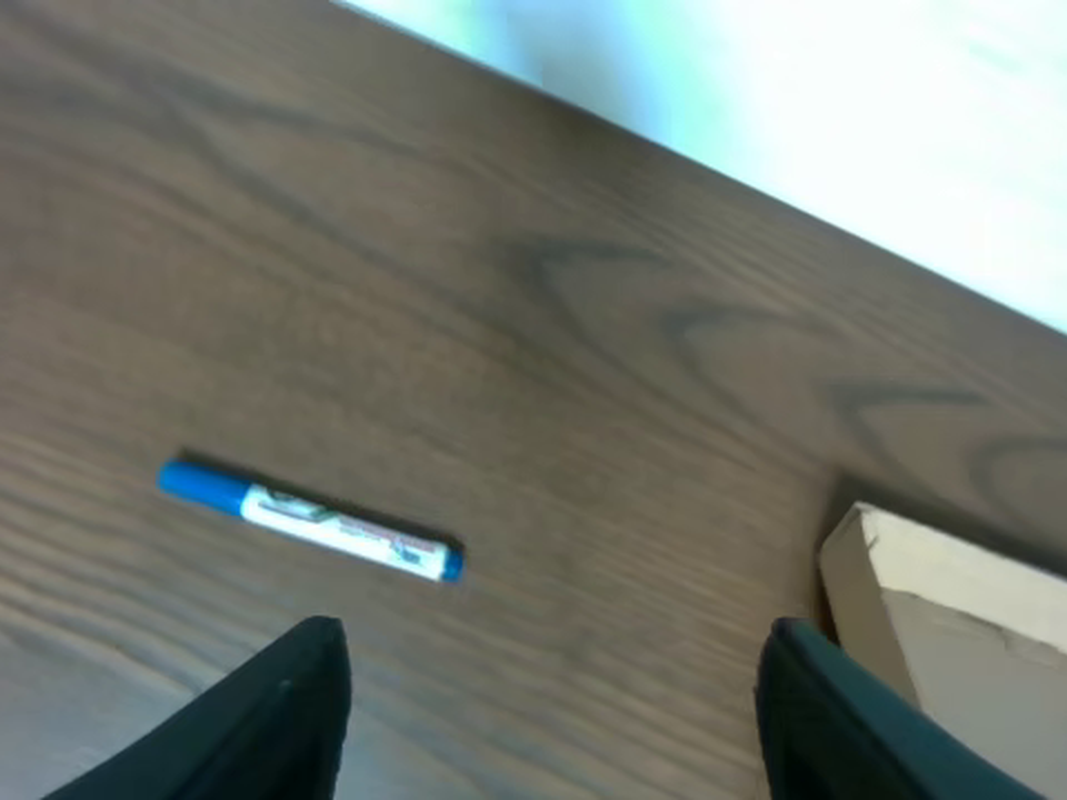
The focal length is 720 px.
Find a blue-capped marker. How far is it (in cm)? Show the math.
Position in the image: (194, 481)
Endpoints: (161, 472), (461, 570)
Size in pixels = √((461 − 161)² + (570 − 472)²) = 316 px
Physical size ≈ 14.0 cm
Depth = focal length × physical size ÷ size in pixels = 720 × 14.0 ÷ 316 = 31.9 cm
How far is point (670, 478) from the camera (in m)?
0.381
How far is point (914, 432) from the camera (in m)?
0.420
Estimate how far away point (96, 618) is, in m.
0.310
